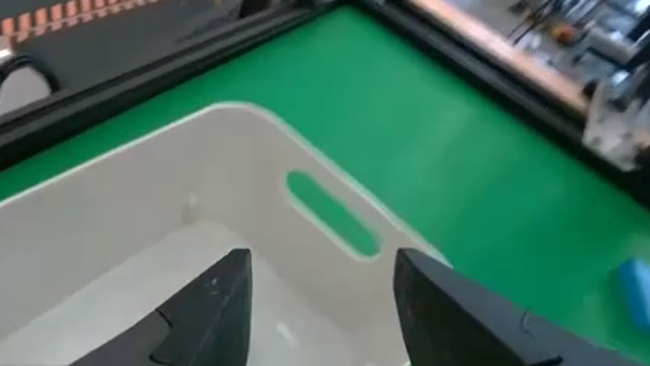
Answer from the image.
1. how far till the fingertips are even with the blue block located at (646,280)
Report lengths in cm. Leave out the unit.
21.8
2. How far are the pincers' tips from the white tray located at (19,286) in cm? Leave out the unit.
13.7
3. The blue block located at (646,280), relative to the gripper: left side or right side?
right
4. From the camera's perspective on the wrist, up or down to point at the blue block located at (646,280)?
down
